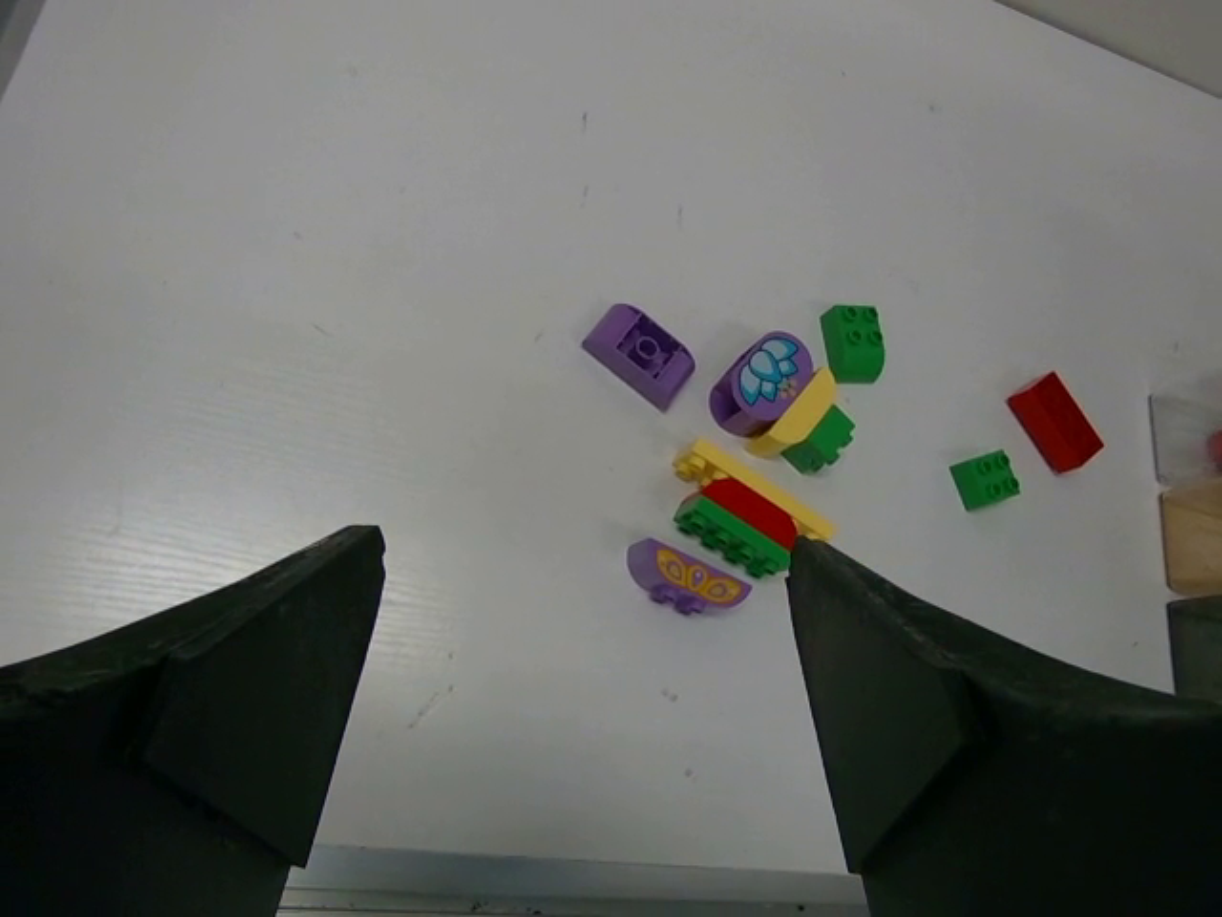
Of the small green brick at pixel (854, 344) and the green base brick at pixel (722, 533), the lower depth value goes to the green base brick.
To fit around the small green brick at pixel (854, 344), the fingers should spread 0.038 metres.
